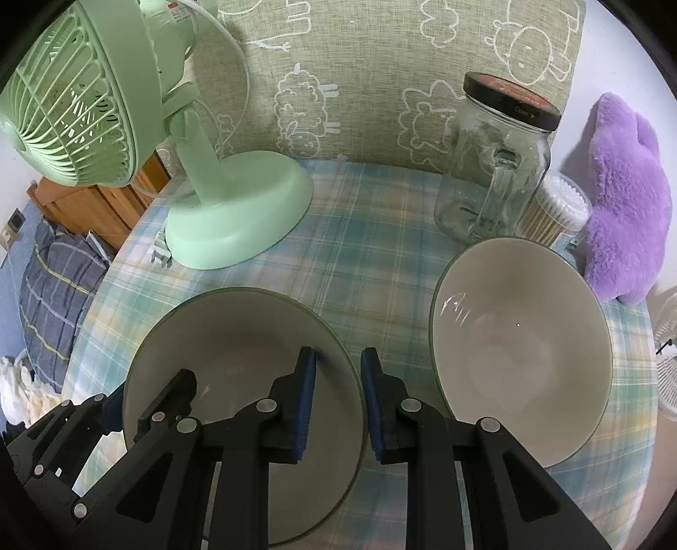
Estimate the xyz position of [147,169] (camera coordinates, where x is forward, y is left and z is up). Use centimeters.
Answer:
(31.3, 31.4, 19.9)

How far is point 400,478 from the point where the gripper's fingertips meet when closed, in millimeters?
92

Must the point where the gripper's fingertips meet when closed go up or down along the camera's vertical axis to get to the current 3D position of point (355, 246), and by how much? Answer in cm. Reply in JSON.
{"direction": "up", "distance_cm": 7.3}

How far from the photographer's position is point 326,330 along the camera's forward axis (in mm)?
114

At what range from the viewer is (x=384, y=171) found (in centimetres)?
27.0

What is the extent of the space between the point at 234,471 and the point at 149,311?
221mm

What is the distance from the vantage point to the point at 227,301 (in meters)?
0.128

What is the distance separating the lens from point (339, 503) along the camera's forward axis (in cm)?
7.6

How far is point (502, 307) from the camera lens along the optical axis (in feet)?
0.474

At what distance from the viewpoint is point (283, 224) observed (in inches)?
9.07

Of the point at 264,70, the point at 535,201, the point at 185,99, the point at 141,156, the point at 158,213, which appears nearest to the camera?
the point at 141,156

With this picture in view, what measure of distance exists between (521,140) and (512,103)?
2.5 centimetres

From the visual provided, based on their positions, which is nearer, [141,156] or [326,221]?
[141,156]

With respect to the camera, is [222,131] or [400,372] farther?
[222,131]

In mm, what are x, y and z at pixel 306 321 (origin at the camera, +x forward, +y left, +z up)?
(118, 14, -15)

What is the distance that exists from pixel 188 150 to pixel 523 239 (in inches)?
10.50

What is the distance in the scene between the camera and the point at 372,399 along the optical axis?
8.4 cm

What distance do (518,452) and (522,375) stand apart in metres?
0.131

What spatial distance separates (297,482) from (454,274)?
13.3cm

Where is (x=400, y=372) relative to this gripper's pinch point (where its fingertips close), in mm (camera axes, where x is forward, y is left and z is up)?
(36, -42, -19)

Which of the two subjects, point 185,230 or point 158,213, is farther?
point 158,213

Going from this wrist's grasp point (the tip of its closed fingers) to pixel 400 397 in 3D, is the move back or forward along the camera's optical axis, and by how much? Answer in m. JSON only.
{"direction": "back", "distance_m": 0.047}

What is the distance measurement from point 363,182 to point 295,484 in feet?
0.894

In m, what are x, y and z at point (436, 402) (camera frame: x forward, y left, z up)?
(0.152, -0.066, -0.075)

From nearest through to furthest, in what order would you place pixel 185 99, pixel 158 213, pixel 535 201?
pixel 185 99
pixel 535 201
pixel 158 213

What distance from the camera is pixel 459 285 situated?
122mm

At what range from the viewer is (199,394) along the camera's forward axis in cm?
13.9
